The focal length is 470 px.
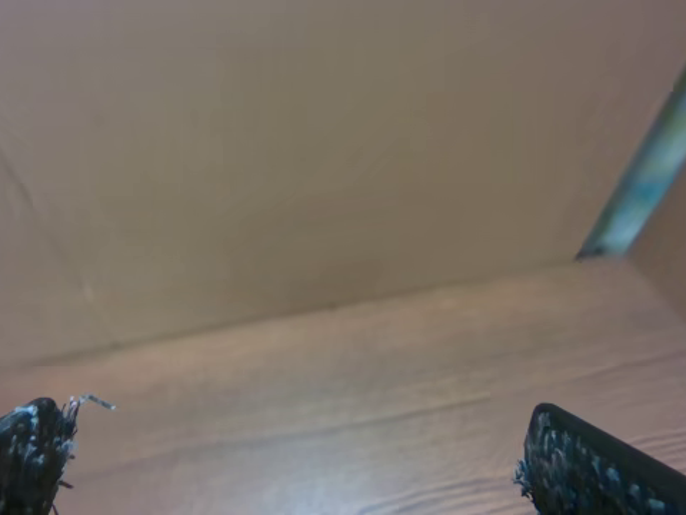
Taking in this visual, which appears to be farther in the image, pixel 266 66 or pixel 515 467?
pixel 515 467

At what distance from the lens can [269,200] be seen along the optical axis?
501 millimetres

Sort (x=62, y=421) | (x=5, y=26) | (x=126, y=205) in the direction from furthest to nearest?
(x=126, y=205) → (x=5, y=26) → (x=62, y=421)

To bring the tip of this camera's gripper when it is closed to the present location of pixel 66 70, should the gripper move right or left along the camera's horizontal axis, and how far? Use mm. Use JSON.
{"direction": "left", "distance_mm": 215}

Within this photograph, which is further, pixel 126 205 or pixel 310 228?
pixel 310 228

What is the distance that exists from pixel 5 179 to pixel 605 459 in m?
0.499

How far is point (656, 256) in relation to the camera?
0.650m

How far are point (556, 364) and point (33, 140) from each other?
621mm

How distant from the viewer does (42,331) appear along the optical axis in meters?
0.553

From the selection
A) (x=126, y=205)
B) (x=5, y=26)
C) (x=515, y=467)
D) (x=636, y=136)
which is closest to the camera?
(x=5, y=26)

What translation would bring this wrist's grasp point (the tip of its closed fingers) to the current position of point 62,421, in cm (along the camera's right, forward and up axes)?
(-4.6, -0.9, 0.3)

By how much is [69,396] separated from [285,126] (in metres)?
0.444

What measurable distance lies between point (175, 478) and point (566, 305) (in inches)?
21.31

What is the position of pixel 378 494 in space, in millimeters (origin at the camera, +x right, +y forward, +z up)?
(36, 491, -249)

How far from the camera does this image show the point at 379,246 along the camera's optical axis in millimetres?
592

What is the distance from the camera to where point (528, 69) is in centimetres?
45.1

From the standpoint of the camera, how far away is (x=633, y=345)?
1.999 feet

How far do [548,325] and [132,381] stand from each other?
0.548 meters

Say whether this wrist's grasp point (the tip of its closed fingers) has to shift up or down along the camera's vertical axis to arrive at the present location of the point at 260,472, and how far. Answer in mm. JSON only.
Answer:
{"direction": "down", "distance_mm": 203}

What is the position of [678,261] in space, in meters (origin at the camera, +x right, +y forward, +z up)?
(0.421, 0.620, -0.004)

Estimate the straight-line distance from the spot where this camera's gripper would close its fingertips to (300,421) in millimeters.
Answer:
480

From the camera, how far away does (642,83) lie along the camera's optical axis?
493mm

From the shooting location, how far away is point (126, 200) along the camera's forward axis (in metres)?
0.457

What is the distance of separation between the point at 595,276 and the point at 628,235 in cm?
7.4

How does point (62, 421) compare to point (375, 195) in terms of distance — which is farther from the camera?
point (375, 195)

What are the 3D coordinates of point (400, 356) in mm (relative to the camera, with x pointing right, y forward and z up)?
(72, 601, -127)

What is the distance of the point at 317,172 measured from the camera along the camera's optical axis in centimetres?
48.8
